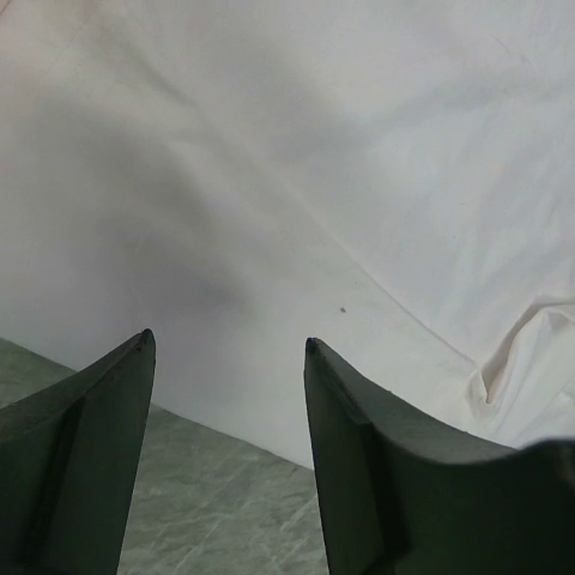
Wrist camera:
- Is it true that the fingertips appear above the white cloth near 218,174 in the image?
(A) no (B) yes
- A
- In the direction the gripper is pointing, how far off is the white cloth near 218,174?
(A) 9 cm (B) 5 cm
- A
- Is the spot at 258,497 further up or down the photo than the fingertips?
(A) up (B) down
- B
